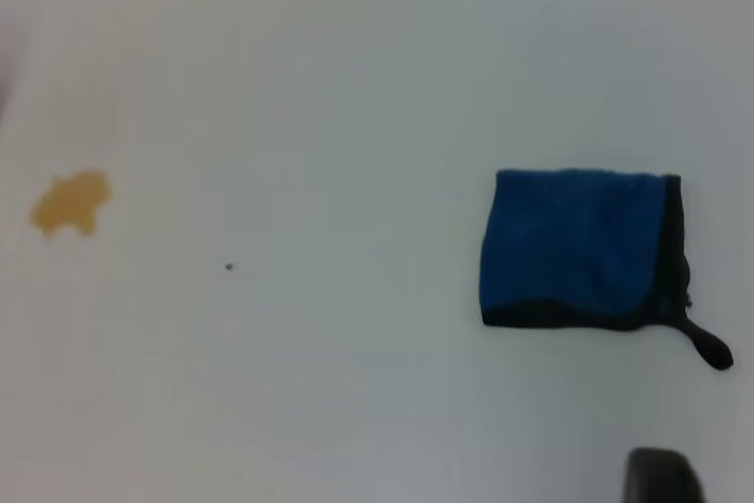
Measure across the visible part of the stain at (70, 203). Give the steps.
Physical span: about 4.2 cm
Opposite edges: (38, 203), (104, 203)
Span in the image = 104 - 38 = 66 px
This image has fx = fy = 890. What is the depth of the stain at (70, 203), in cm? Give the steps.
Depth = focal length * physical span / span in the image = 890 * 4.2 / 66 = 56.6 cm
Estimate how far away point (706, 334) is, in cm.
53.1
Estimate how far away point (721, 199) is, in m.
0.57
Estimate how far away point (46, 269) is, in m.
0.56
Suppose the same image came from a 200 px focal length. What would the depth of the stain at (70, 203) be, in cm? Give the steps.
Depth = focal length * physical span / span in the image = 200 * 4.2 / 66 = 12.7 cm
